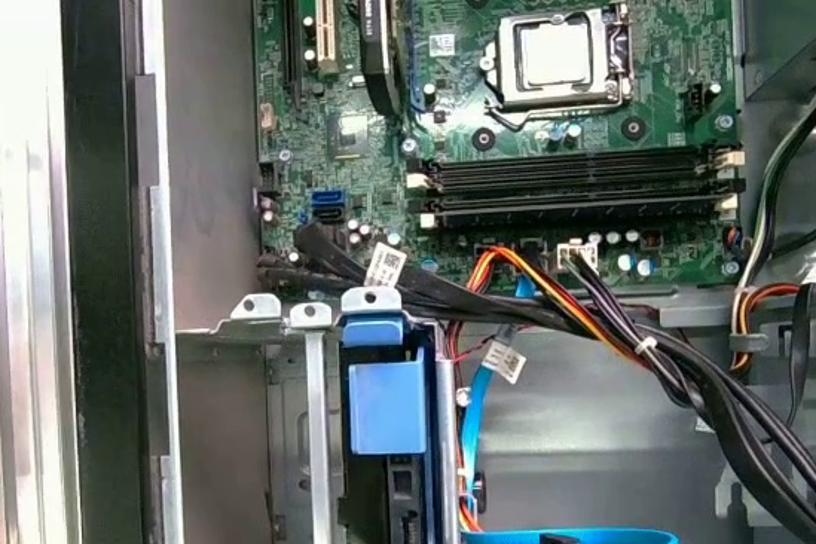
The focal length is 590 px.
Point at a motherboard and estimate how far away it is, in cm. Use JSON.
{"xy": [442, 130], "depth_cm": 30.7}
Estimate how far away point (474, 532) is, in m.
0.219
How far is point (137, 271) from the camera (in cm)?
16.2
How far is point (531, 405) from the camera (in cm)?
32.1
